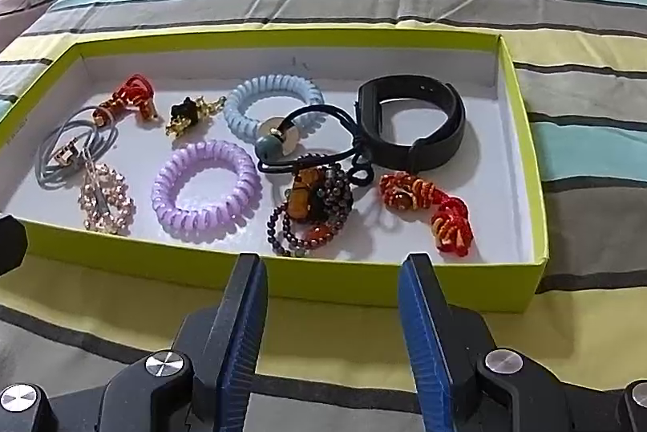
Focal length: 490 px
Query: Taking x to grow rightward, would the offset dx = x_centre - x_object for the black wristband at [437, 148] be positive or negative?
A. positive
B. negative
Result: B
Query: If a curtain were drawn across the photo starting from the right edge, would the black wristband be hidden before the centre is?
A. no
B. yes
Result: B
